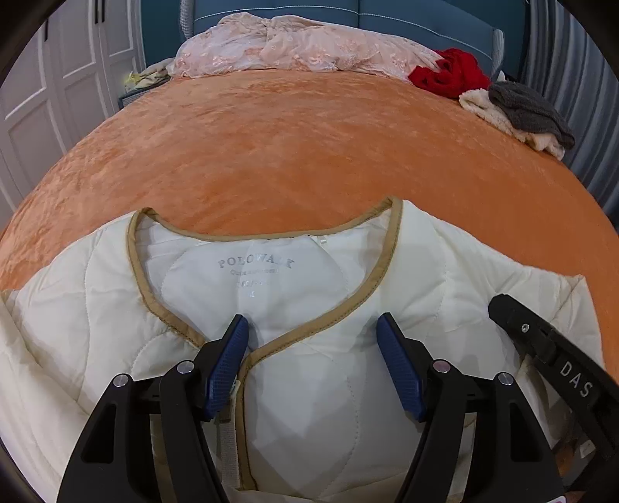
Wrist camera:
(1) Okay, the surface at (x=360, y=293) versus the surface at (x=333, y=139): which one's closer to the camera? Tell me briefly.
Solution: Going with the surface at (x=360, y=293).
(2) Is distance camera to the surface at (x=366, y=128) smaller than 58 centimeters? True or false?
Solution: true
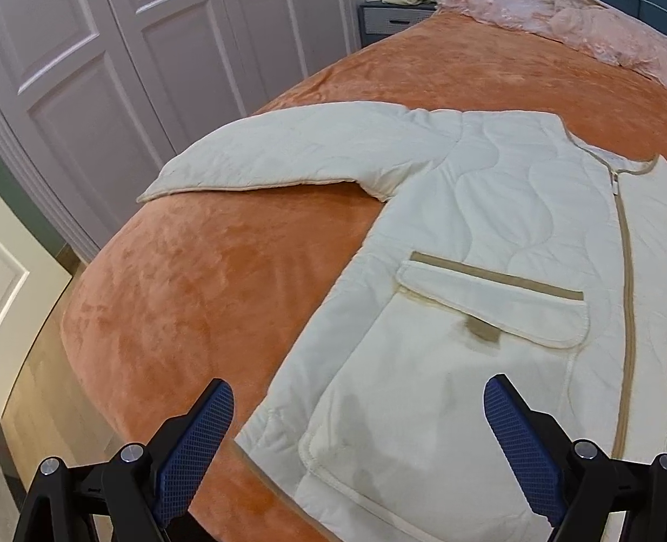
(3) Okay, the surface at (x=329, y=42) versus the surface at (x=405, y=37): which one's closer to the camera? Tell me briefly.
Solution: Going with the surface at (x=405, y=37).
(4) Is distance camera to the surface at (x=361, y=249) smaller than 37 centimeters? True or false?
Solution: true
